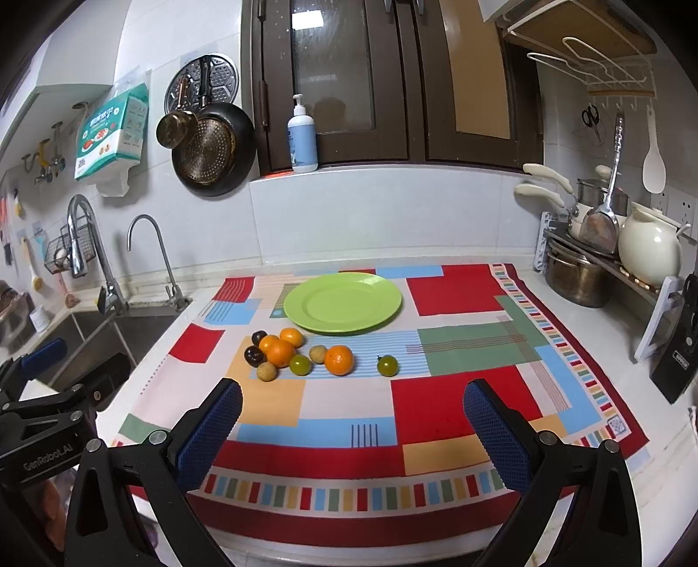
How far into the scene is the spot at pixel (264, 393), counting from the camera? No need to be exact.
approx. 0.33 m
Estimate the camera's range to the spot at pixel (414, 101). No need to be exact.
approx. 0.50 m
What depth would a depth sensor at the camera report for the spot at pixel (254, 370)? No need to be exact.
approx. 0.37 m
Would you say the spot at pixel (501, 348) or the spot at pixel (240, 467) is farther from the camera?
the spot at pixel (501, 348)
How much further from the lens than the spot at pixel (521, 421) is the spot at pixel (202, 92)? No need to be exact.
approx. 0.32 m
Determine the distance from the spot at pixel (202, 92) to the spot at pixel (254, 370). No need to be exact.
approx. 0.60 m
